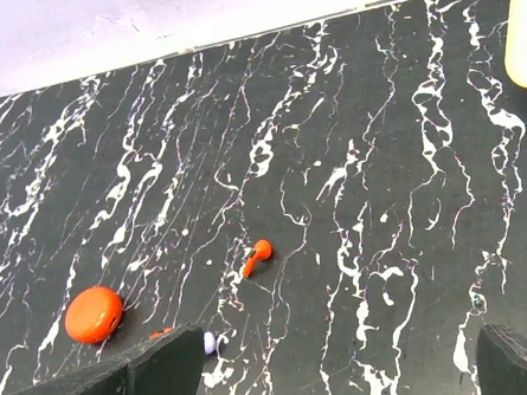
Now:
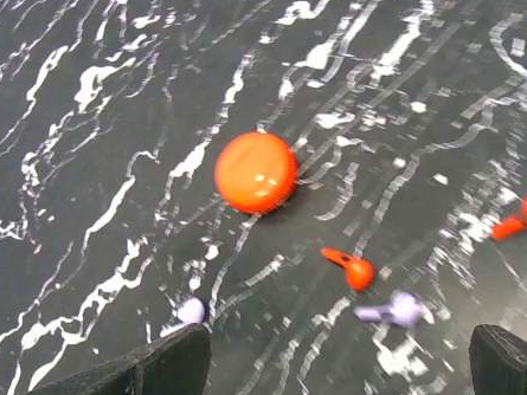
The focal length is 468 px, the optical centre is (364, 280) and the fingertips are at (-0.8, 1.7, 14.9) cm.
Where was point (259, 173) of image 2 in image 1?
[94, 310]
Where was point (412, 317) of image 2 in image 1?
[216, 345]
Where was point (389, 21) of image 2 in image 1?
[156, 198]
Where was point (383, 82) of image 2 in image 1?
[160, 230]
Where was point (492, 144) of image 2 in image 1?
[231, 230]
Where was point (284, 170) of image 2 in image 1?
[110, 302]
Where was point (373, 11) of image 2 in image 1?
[144, 197]
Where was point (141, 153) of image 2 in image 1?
[14, 348]
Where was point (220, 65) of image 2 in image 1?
[58, 269]
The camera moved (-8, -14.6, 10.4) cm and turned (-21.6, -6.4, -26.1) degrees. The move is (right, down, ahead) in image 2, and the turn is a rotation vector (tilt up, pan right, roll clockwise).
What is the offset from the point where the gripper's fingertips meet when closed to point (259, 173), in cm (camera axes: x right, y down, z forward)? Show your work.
Same point in image 1: (94, 310)
Lens distortion: small
With the camera's turn undone = (94, 310) rotated by (21.6, 6.4, 26.1) degrees = (192, 19)
Shift in y = 19 − 173 = -154 px
Pixels from centre = 19 − 280 = -261 px
Depth = (focal length × move down − pixels from centre × move ahead) / shift = (468 × (-14.6) − (-261) × 10.4) / (-154) = (-6832.8 − (-2714.4)) / (-154) = -4118.4 / (-154) = 26.7 cm
Right of the camera = (x − centre x) × depth / focal length = (259 − 364) × 26.7 / 468 = -6.0 cm
Down from the camera = (y − centre y) × depth / focal length = (173 − 280) × 26.7 / 468 = -6.1 cm
Offset = (right, down, depth) − fingertips = (-6.0, -6.1, 26.7) − (-0.8, 1.7, 14.9) = (-5.2, -7.8, 11.8) cm
Between the fingers? no
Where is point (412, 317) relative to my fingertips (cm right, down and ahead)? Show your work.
Same point in image 1: (216, 345)
Lens distortion: small
With the camera's turn undone = (216, 345) rotated by (21.6, 6.4, 26.1) degrees = (292, 110)
Shift in y = 110 − 317 = -207 px
Pixels from centre = 110 − 280 = -170 px
Depth = (focal length × move down − pixels from centre × move ahead) / shift = (468 × (-14.6) − (-170) × 10.4) / (-207) = (-6832.8 − (-1768)) / (-207) = -5064.8 / (-207) = 24.5 cm
Right of the camera = (x − centre x) × depth / focal length = (412 − 364) × 24.5 / 468 = 2.5 cm
Down from the camera = (y − centre y) × depth / focal length = (317 − 280) × 24.5 / 468 = 1.9 cm
Offset = (right, down, depth) − fingertips = (2.5, 1.9, 24.5) − (-0.8, 1.7, 14.9) = (3.3, 0.2, 9.6) cm
Between the fingers? no
